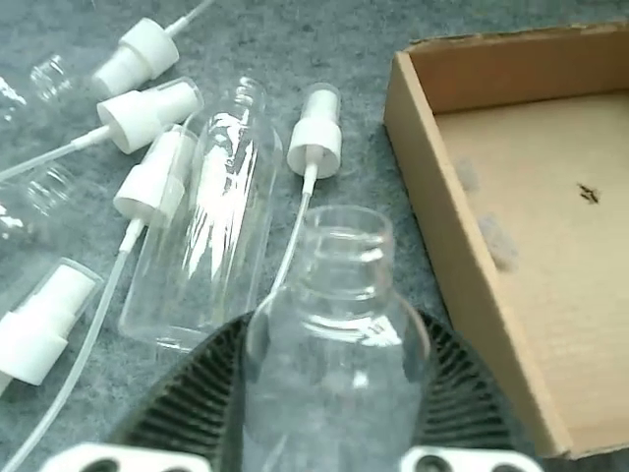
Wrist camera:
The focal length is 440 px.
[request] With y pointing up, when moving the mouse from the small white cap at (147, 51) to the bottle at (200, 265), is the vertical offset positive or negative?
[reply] negative
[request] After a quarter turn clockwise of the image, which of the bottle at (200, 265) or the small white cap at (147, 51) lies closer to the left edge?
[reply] the bottle
